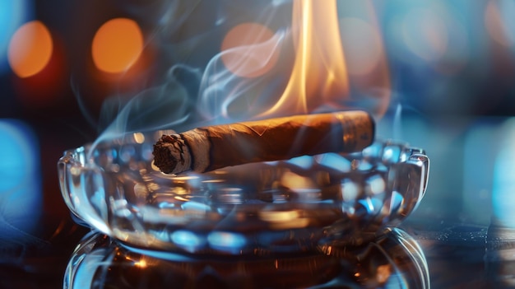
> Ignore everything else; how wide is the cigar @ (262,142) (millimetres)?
Approx. 19 mm
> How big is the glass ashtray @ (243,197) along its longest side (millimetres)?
Approx. 129 mm
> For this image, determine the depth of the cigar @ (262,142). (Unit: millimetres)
Approx. 374 mm
